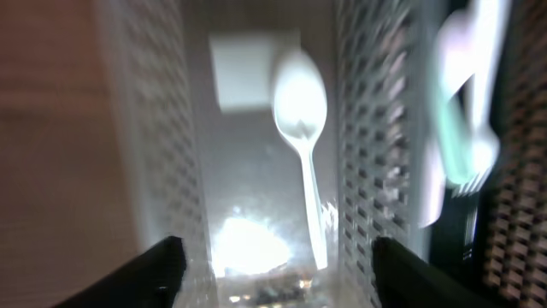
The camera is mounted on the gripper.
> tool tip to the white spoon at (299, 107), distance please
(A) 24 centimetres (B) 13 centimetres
B
